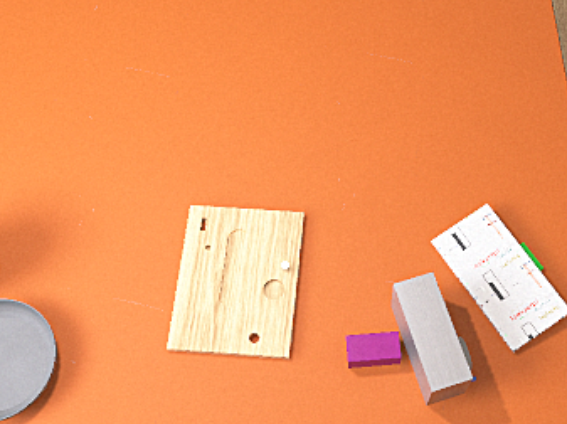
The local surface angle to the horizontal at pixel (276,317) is 0 deg.
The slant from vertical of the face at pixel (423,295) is 90 deg.
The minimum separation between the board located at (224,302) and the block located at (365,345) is 2.6 inches.
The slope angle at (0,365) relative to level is 0 deg.
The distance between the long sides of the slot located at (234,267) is 1.1 inches.
